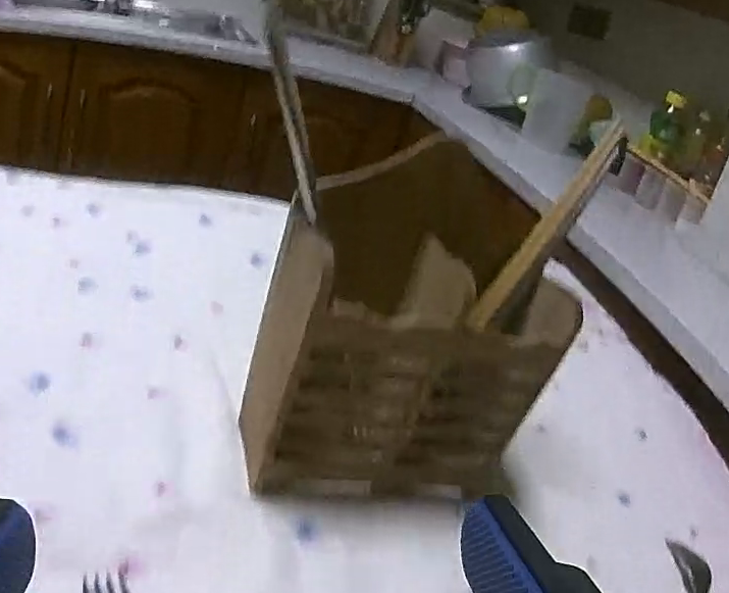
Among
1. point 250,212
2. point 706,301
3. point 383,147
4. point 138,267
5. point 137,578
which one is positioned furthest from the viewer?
point 383,147

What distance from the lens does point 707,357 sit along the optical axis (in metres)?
0.59

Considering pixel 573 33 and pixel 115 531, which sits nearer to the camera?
pixel 115 531

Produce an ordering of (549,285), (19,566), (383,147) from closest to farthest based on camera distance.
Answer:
(19,566) → (549,285) → (383,147)

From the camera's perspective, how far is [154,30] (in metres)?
1.12

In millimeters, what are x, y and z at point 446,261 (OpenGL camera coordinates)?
(40, 17, -304)

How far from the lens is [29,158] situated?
1144 mm

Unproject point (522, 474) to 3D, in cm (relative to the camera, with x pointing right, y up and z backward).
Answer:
(10.8, -11.5, -40.0)

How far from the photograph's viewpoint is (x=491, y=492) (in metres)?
0.38

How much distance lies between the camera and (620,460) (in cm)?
45.2

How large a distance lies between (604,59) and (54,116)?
1361mm

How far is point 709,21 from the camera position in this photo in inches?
47.46

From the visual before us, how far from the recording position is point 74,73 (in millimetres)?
1088

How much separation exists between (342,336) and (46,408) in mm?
165

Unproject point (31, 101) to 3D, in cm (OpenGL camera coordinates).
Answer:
(-64.3, 40.2, -108.5)

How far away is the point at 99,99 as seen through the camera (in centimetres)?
113.1

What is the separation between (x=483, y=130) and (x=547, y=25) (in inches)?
32.50

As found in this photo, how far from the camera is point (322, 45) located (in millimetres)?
1567

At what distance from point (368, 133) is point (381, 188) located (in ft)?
3.55

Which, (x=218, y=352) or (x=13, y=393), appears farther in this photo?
(x=218, y=352)

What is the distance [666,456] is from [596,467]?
0.322 feet

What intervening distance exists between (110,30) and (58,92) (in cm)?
16.6

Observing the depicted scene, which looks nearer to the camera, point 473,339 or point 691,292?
point 473,339
